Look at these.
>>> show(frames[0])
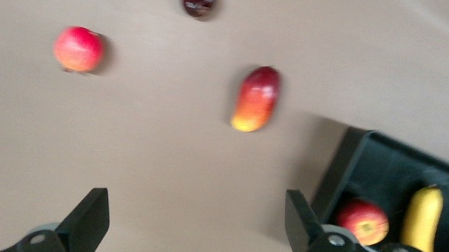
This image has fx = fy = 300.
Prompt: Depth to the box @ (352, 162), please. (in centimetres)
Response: 44.9

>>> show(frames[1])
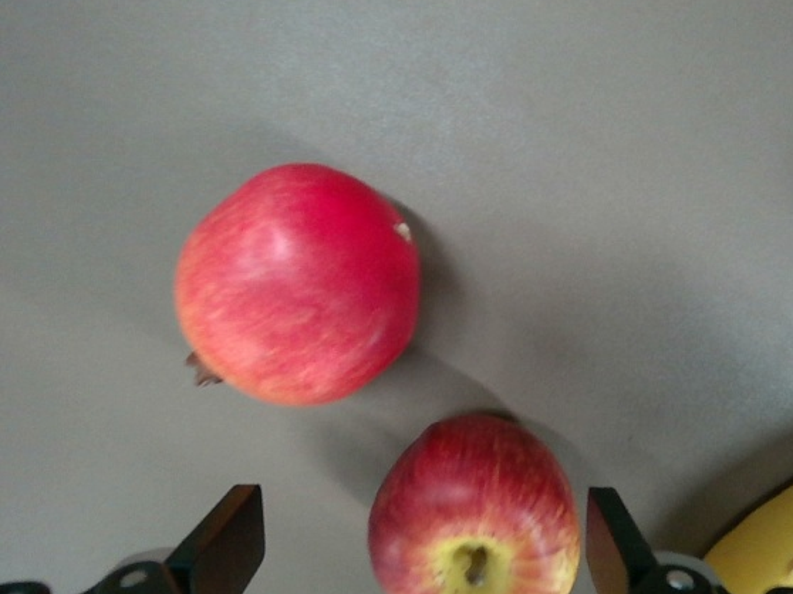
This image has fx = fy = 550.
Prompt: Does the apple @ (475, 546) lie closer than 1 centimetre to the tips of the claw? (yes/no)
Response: no

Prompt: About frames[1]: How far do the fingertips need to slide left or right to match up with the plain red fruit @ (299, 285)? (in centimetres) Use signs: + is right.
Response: -3.4

